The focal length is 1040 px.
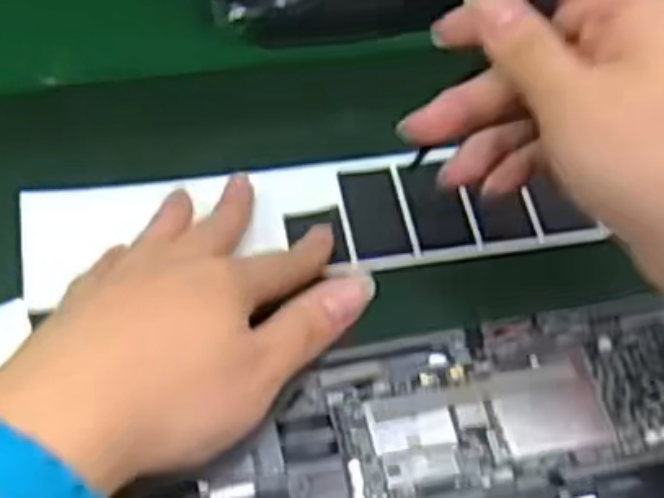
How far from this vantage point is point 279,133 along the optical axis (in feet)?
1.57

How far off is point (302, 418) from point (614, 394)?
0.11 m

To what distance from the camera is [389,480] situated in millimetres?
348

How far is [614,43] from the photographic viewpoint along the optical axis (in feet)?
1.07

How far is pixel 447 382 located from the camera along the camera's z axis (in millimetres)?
370

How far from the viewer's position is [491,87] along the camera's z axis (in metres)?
0.36

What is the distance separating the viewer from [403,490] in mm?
345

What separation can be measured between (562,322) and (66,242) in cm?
20.3

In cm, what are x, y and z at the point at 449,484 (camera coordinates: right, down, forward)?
(3.9, 7.9, 34.7)

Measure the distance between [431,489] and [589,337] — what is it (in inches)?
3.37

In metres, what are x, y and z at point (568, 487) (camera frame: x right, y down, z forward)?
(0.079, 0.080, 0.347)

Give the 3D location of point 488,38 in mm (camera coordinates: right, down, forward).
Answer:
(52, -70, 348)

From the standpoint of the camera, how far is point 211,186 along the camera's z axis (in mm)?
447

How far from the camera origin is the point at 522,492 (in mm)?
346

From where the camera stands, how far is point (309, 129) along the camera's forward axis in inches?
18.82

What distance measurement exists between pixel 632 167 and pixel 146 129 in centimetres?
24.5

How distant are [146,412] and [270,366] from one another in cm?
4.9
